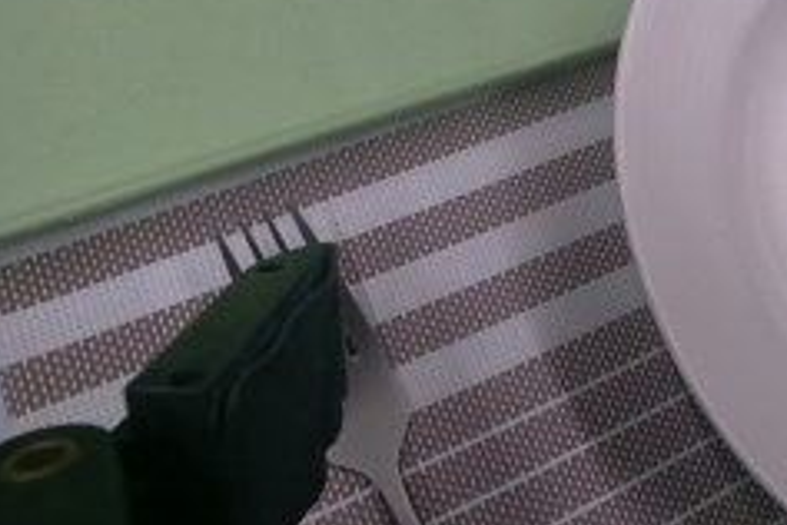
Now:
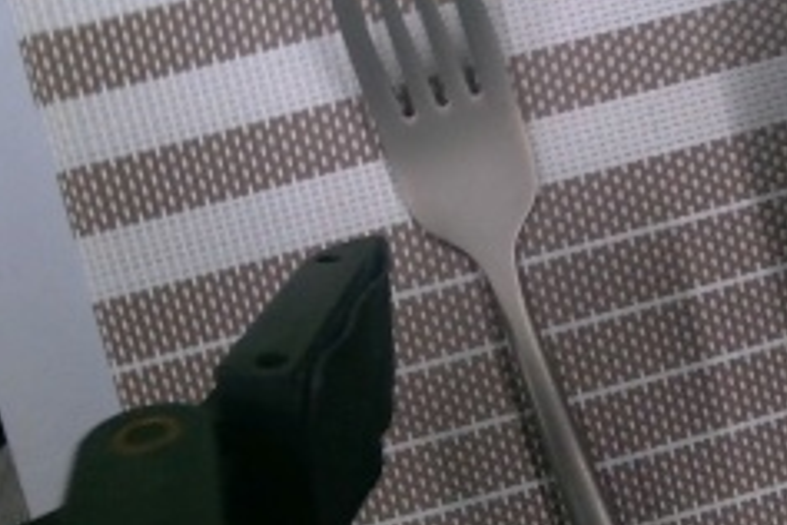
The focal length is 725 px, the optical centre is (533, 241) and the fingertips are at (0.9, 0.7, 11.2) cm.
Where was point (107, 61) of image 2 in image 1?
[70, 374]
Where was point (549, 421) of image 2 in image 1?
out of view
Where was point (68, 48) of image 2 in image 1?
[38, 370]
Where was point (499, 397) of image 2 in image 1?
out of view
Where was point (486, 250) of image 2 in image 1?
[376, 468]
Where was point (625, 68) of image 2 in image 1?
[458, 320]
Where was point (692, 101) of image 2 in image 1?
[508, 335]
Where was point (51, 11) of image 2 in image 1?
[25, 345]
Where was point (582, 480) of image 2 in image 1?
out of view
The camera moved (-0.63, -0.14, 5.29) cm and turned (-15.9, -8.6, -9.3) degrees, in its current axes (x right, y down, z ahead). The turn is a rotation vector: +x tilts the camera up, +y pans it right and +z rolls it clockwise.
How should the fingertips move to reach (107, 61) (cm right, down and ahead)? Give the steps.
Same point in image 1: (70, 374)
Lens distortion: small
With the camera's turn undone = (70, 374) rotated by (15.9, 8.6, 9.3) degrees = (212, 107)
Disparity in x = 212 − 107 = 105 px
Pixels from centre = 212 − 533 = -321 px
Depth = (focal length × move right − pixels from centre × move ahead) / disparity = (725 × (-0.63) − (-321) × 5.29) / 105 = (-456.75 − (-1698.09)) / 105 = 1241.34 / 105 = 11.8 cm
Right of the camera = (x − centre x) × depth / focal length = (107 − 533) × 11.8 / 725 = -6.9 cm
Down from the camera = (y − centre y) × depth / focal length = (61 − 241) × 11.8 / 725 = -2.9 cm
From the fingertips = (right, down, depth) − fingertips = (-6.9, -2.9, 11.8) − (0.9, 0.7, 11.2) = (-7.8, -3.6, 0.6) cm
Between the fingers? no
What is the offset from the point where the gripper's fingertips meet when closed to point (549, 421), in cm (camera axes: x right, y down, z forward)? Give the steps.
Same point in image 1: out of view, so can't triangulate
Estimated depth ≈ 12.7 cm
Right of the camera = (x − centre x) × depth / focal length = (549 − 533) × 12.7 / 725 = 0.3 cm
Down from the camera = (y − centre y) × depth / focal length = (421 − 241) × 12.7 / 725 = 3.2 cm
From the fingertips = (right, down, depth) − fingertips = (0.3, 3.2, 12.7) − (0.9, 0.7, 11.2) = (-0.6, 2.5, 1.5) cm
Between the fingers? no
